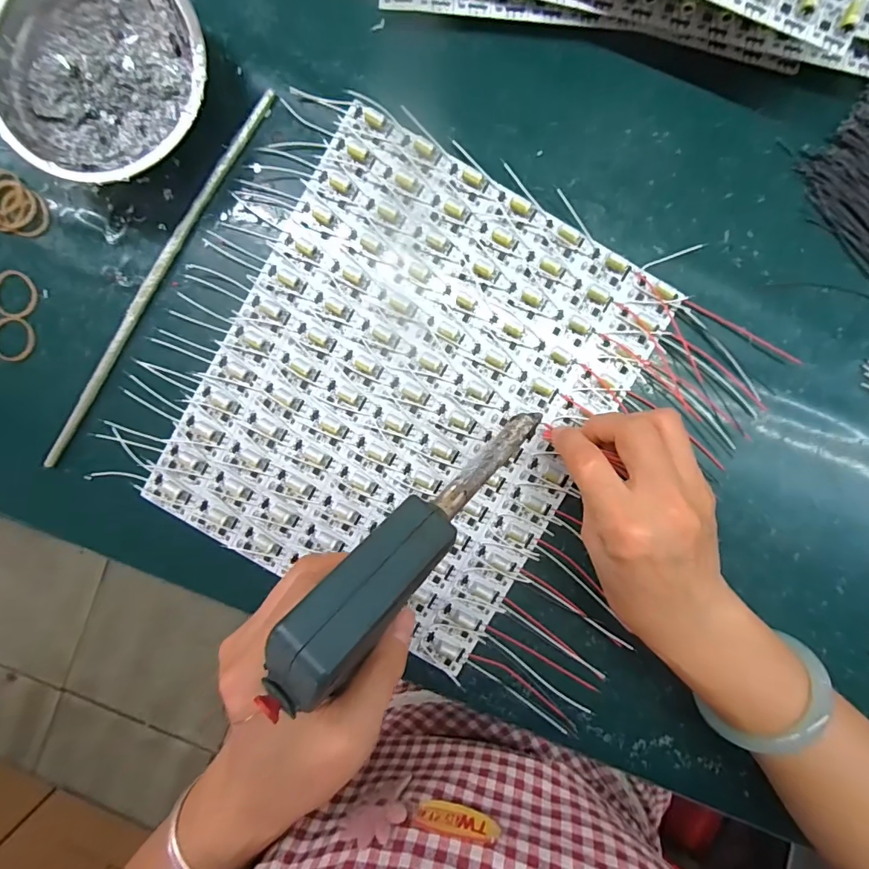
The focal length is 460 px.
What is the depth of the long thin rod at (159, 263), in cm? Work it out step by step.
Edge pixels: (271, 89), (43, 468)
True size ~ 28.3 cm
Apparent size = sqrt((271 - 43)**2 + (468 - 89)**2) = 442 px
Depth = focal length * true size / apparent size = 460 * 28.3 / 442 = 29.5 cm
